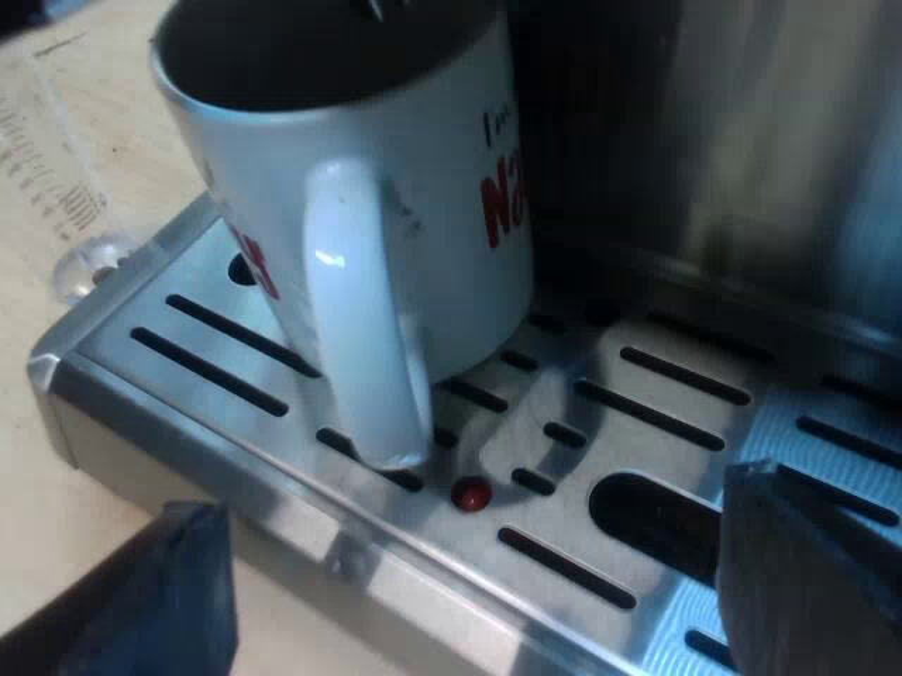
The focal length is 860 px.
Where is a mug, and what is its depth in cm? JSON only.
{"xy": [381, 211], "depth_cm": 17.3}
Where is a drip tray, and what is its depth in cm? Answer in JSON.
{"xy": [141, 416], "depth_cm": 25.4}
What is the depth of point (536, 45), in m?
0.229
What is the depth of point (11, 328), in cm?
36.2
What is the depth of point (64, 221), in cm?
33.9
